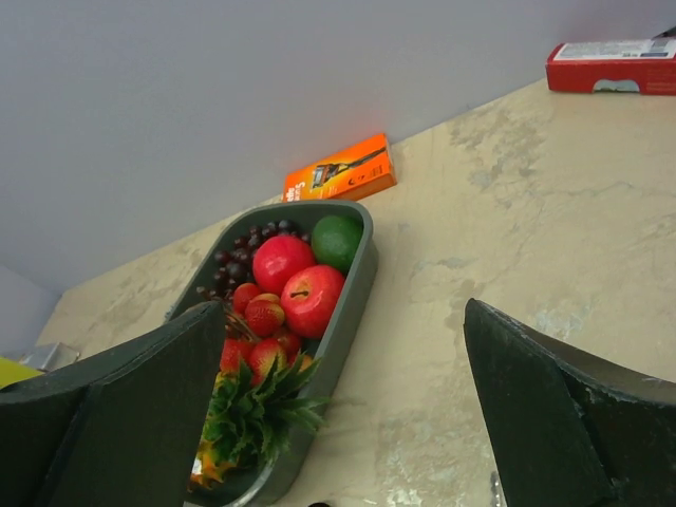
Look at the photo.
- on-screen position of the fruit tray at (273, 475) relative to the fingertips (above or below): Below.
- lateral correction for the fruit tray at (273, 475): 58mm left.
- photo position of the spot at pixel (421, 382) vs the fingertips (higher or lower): Lower.
